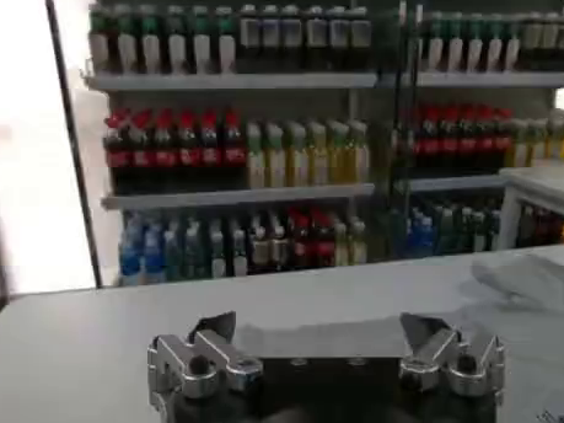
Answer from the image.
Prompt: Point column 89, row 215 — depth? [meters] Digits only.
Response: 1.20

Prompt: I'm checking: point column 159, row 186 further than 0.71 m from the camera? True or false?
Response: true

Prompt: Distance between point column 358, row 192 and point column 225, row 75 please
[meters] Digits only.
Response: 0.57

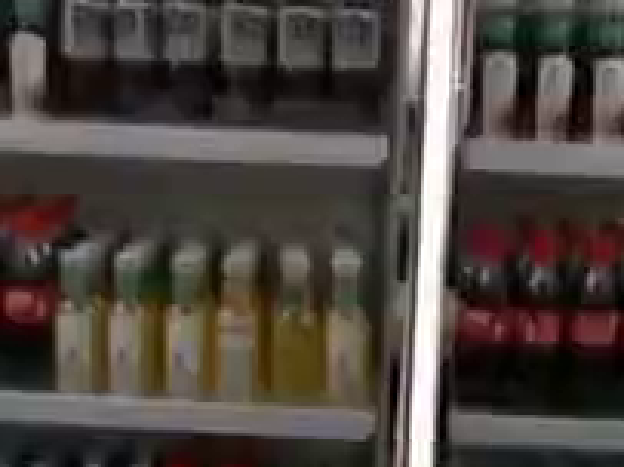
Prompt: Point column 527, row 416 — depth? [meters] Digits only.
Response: 1.31

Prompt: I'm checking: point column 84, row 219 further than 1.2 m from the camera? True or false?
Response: true

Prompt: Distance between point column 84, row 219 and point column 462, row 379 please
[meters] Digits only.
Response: 0.69

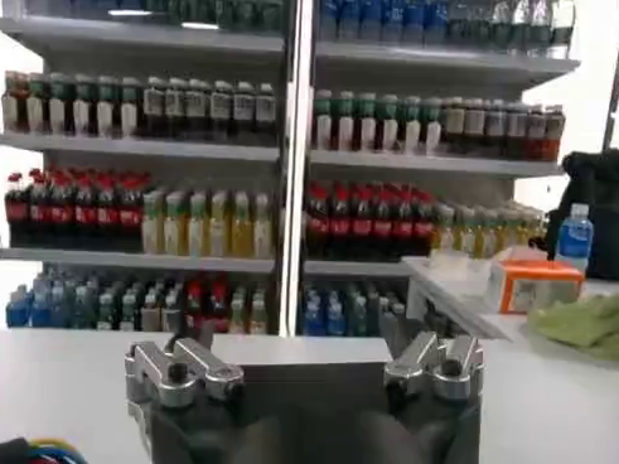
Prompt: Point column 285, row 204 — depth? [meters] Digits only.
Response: 1.24

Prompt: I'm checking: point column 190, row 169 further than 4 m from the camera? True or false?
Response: false

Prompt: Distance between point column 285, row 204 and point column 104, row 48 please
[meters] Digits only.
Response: 0.84

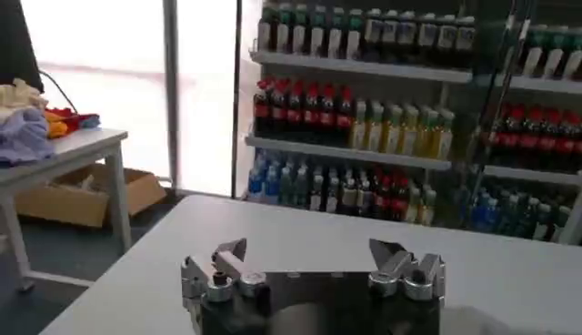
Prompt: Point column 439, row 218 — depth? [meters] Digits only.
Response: 1.33

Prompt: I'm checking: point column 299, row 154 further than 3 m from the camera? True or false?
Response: false

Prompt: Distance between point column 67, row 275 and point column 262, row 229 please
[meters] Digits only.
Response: 1.45

